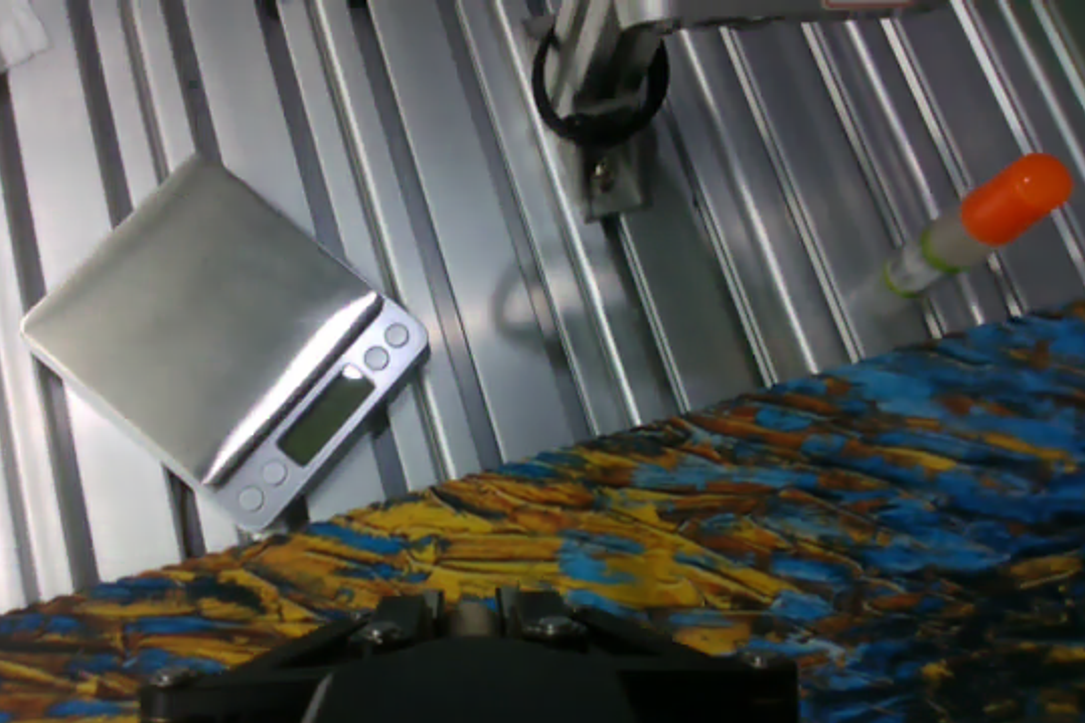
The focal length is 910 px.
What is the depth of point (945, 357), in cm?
38.6
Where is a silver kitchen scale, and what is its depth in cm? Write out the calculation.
Position in the image: (212, 329)
Endpoints: (108, 237), (346, 439)
Span in the image = √((346 - 108)² + (439 - 237)²) = 312 px
True span ≈ 12.3 cm
Distance from the camera = focal length · true span / span in the image = 910 · 12.3 / 312 = 35.9 cm
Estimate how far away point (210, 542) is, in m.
0.35
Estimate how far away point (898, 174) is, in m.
0.41
